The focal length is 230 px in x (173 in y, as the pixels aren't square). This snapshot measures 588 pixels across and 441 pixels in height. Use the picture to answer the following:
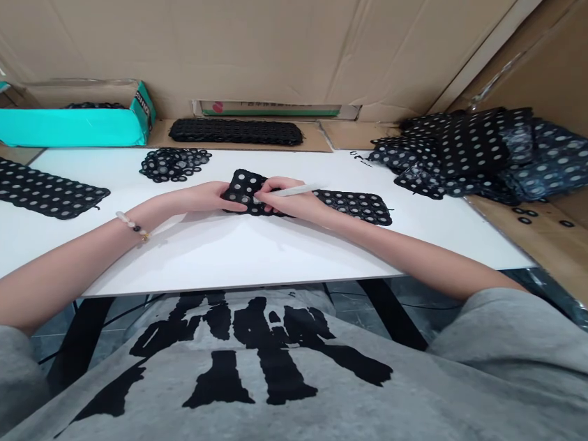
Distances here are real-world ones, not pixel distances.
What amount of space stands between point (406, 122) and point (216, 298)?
758 mm

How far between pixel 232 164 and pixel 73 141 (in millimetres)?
343

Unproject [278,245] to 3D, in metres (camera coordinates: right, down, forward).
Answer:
(-0.025, 0.049, 0.339)

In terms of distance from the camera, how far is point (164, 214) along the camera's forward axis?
0.887 ft

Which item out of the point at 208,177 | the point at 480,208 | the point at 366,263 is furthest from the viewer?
the point at 480,208

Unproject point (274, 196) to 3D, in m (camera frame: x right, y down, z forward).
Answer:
(-0.032, -0.049, 0.342)

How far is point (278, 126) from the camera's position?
56.7cm

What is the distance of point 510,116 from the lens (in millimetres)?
493

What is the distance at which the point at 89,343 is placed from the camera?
293mm

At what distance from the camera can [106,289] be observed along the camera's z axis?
0.799ft

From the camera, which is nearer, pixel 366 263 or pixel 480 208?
pixel 366 263

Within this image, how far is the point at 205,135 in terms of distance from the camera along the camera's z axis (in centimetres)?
48.8

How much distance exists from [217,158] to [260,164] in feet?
0.318

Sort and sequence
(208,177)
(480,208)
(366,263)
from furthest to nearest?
1. (480,208)
2. (208,177)
3. (366,263)

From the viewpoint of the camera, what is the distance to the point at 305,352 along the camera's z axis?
198 millimetres

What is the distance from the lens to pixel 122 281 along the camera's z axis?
25.5 cm

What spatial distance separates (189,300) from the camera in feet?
1.062

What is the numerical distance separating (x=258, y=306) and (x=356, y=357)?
132 millimetres

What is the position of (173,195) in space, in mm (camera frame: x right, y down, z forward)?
(-165, -46, 284)

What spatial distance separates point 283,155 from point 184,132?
0.237 m

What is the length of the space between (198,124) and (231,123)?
0.079m
